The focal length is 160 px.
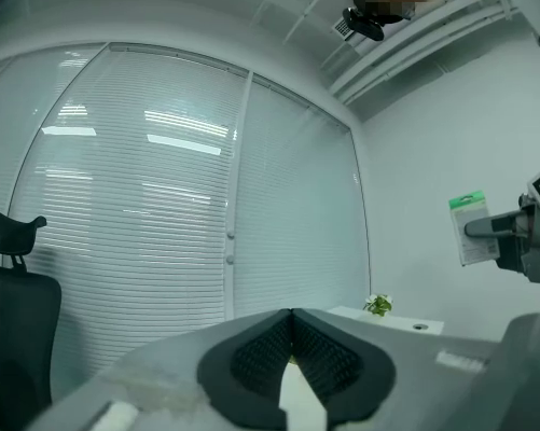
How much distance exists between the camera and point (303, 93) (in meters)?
1.140

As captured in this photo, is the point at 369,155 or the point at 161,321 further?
the point at 369,155

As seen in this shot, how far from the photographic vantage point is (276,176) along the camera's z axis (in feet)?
2.873

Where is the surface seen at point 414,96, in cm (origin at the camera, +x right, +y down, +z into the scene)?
(122.7, -106.7, 92.6)

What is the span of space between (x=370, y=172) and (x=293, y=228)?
1037 millimetres

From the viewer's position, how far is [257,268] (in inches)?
28.59

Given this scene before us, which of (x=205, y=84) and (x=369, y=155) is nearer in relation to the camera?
(x=205, y=84)

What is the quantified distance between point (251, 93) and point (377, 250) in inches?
58.58

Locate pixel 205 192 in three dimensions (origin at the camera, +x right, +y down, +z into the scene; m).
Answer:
(-0.280, -0.101, 0.682)

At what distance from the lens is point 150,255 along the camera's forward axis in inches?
21.32

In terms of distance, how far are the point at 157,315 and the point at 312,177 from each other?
1060mm

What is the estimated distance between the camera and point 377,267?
109.7 cm

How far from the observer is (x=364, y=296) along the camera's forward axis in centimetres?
102.1

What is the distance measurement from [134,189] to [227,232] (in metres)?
0.428

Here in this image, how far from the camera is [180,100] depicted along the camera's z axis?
2.294 feet

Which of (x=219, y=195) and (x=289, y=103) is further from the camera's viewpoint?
(x=289, y=103)

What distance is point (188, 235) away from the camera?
62.0cm

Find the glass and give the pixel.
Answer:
(185,124)
